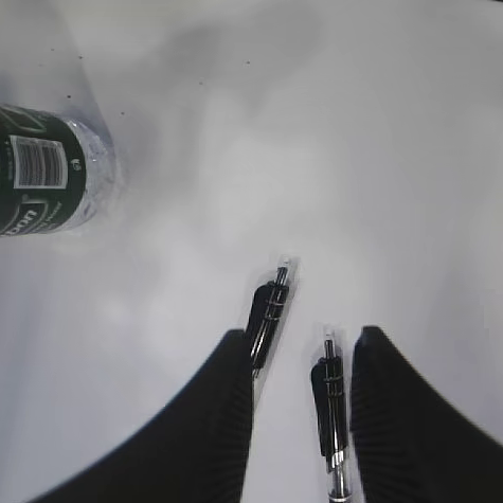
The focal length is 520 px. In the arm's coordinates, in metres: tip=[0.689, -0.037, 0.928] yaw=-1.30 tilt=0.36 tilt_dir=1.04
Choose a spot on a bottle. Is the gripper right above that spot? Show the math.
Bottle: pixel (27, 168)
Spot straight below the gripper: (363, 242)
Offset right in the image ~ -0.129 m
Offset up in the image ~ 0.036 m
Image right, in the arm's axes = (cos(yaw), sin(yaw)) = (cos(-1.30), sin(-1.30)) = (0.267, -0.964)
Image up, in the arm's axes = (-sin(yaw), cos(yaw)) = (0.964, 0.267)
Move = offset right * image right + offset up * image up = -0.129 * (0.267, -0.964) + 0.036 * (0.964, 0.267) = (0.000, 0.134) m
Target = tip + move = (0.689, -0.037) + (0.000, 0.134) = (0.689, 0.097) m
Length of the move = sqrt(0.000**2 + 0.134**2) = 0.134 m
Lined up (within 0.02 m)? 0.134 >= 0.02, so no
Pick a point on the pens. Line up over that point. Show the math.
Pens: pixel (268, 307)
Spot straight below the gripper: (363, 242)
Offset right in the image ~ -0.045 m
Offset up in the image ~ -0.033 m
Image right, in the arm's axes = (cos(yaw), sin(yaw)) = (cos(-1.30), sin(-1.30)) = (0.267, -0.964)
Image up, in the arm's axes = (-sin(yaw), cos(yaw)) = (0.964, 0.267)
Move = offset right * image right + offset up * image up = -0.045 * (0.267, -0.964) + (-0.033) * (0.964, 0.267) = (-0.044, 0.035) m
Target = tip + move = (0.689, -0.037) + (-0.044, 0.035) = (0.645, -0.002) m
Length of the move = sqrt((-0.044)**2 + 0.035**2) = 0.056 m
Lined up already (within 0.02 m)? 0.056 >= 0.02, so no
